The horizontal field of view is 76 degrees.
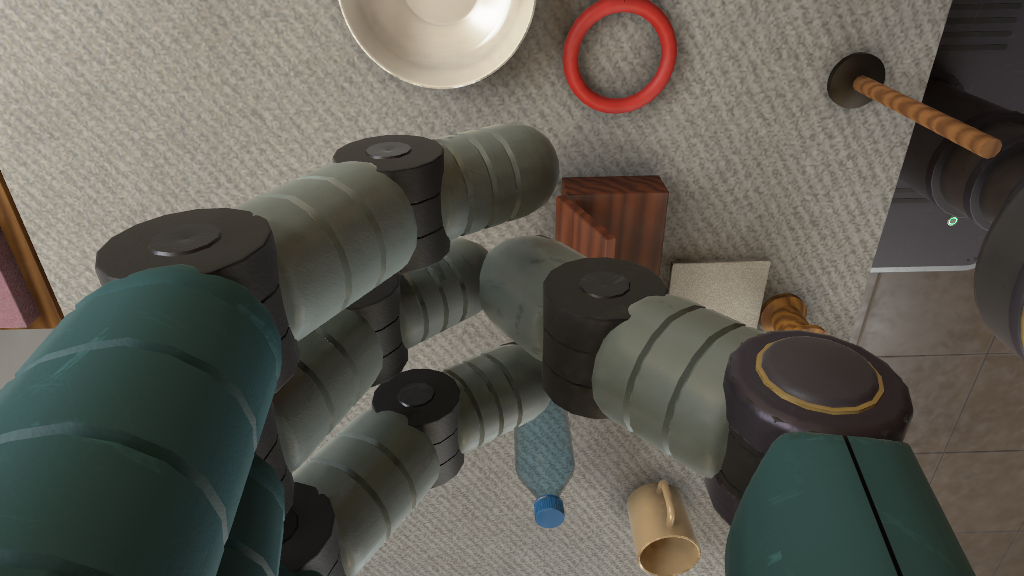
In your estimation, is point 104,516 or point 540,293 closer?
point 104,516

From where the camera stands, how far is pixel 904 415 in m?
0.121

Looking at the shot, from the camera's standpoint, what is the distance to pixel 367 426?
0.179 meters

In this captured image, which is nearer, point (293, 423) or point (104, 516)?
point (104, 516)

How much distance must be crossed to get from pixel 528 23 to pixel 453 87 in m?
0.092

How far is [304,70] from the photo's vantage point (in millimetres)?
669

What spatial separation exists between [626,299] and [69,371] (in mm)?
115

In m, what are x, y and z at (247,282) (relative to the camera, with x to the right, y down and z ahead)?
(-0.044, -0.001, 0.108)

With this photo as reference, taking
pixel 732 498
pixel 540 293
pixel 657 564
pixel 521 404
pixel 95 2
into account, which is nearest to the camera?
pixel 732 498

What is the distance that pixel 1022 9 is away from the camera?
111.0cm

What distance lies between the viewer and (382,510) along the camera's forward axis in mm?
166

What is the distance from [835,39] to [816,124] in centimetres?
8.8

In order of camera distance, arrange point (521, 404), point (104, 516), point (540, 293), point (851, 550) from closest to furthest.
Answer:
1. point (104, 516)
2. point (851, 550)
3. point (540, 293)
4. point (521, 404)

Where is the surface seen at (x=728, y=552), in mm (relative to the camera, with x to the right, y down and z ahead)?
(38, 47, 116)

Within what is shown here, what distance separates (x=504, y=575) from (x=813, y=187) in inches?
30.45

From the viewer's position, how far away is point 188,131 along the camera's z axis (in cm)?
69.8

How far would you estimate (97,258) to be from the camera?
10.7cm

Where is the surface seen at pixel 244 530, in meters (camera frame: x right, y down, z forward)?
(-0.045, 0.041, 0.110)

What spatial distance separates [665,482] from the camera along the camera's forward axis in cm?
93.4

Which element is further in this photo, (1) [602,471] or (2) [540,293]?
(1) [602,471]

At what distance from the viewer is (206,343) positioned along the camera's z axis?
9.1 centimetres

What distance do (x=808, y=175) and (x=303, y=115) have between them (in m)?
0.561

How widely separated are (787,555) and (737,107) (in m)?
0.673
